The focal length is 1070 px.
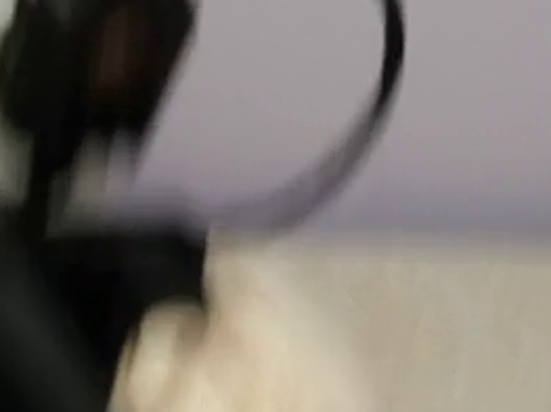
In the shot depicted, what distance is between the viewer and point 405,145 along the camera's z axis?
0.844 m

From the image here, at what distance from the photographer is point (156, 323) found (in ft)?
0.781

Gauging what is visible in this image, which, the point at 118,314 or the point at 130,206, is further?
the point at 130,206

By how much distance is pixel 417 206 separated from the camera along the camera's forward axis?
34.63 inches

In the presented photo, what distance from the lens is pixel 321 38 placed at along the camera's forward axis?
76.9 centimetres

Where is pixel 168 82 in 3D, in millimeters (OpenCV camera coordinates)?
(-23, -27, 233)

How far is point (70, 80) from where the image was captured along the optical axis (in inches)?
8.59

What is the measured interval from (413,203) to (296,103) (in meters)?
0.150

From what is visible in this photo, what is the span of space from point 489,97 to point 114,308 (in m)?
0.633

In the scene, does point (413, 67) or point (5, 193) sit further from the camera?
point (413, 67)

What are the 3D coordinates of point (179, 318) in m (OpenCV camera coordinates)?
(-0.022, 0.025, 0.239)

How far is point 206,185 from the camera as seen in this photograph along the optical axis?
810mm

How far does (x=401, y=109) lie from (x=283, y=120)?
0.311ft

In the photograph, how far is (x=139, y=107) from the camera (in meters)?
0.234

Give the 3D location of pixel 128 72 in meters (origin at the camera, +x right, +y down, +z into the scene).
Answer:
(-0.031, -0.028, 0.224)

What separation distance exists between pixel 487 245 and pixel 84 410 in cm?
74.1

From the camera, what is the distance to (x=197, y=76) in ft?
2.486

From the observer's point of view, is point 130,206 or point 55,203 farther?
point 130,206

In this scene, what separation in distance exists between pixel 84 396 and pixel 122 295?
42 millimetres

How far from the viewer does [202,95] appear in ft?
2.517

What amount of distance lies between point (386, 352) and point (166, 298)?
1.615 ft
